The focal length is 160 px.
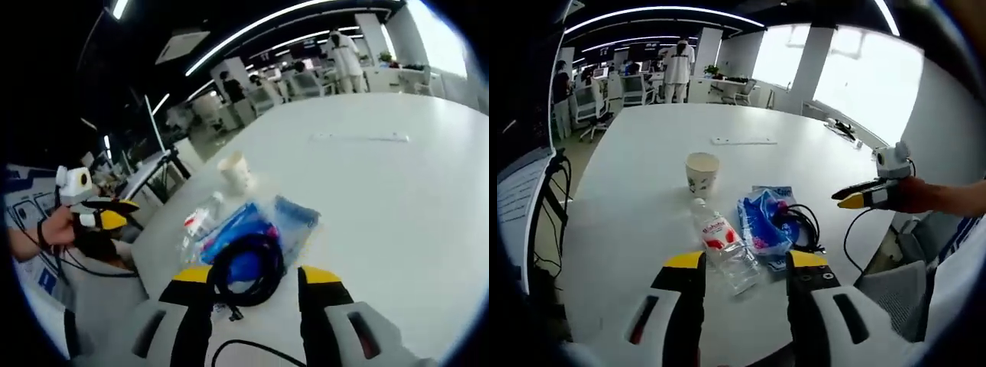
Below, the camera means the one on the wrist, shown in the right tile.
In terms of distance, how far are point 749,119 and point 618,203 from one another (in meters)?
0.79

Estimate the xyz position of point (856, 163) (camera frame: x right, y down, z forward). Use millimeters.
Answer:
(675, -111, 814)

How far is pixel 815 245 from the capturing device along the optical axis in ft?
0.92

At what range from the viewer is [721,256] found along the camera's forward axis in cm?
21.2

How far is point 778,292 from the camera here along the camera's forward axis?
8.54 inches

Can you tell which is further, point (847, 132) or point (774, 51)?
point (774, 51)

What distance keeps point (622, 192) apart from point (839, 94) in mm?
3069

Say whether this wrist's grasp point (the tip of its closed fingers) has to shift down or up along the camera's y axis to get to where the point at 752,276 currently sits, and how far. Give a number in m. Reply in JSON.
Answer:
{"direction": "down", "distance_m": 0.098}

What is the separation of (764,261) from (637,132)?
2.028 ft

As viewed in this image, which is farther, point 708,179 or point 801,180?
point 801,180

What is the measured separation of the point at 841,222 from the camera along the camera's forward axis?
38.2 cm

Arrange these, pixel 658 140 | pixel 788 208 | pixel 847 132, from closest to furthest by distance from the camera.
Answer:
pixel 788 208 < pixel 658 140 < pixel 847 132

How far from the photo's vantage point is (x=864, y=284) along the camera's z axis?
0.731 feet

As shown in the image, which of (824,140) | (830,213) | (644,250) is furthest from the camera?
(824,140)

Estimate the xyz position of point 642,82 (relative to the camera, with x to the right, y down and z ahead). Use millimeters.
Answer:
(-1568, -1500, 1712)

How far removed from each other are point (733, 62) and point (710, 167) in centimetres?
585.1

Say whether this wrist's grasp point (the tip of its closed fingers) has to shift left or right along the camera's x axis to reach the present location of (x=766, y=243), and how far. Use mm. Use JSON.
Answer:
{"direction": "right", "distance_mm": 39}

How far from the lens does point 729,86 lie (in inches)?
141.26

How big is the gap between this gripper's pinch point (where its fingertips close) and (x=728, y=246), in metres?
0.10

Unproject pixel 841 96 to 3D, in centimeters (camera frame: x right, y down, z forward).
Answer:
(163.9, -146.1, 211.4)

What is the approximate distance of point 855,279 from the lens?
0.807ft

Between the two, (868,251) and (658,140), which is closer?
(868,251)

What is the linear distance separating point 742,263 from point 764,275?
0.182 feet

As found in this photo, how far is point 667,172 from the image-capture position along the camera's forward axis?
1.240 ft

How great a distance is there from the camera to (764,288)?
0.720 ft

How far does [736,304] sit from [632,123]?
30.19 inches

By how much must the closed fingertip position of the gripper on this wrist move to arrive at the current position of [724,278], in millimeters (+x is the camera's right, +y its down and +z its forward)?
(-31, 100, 96)
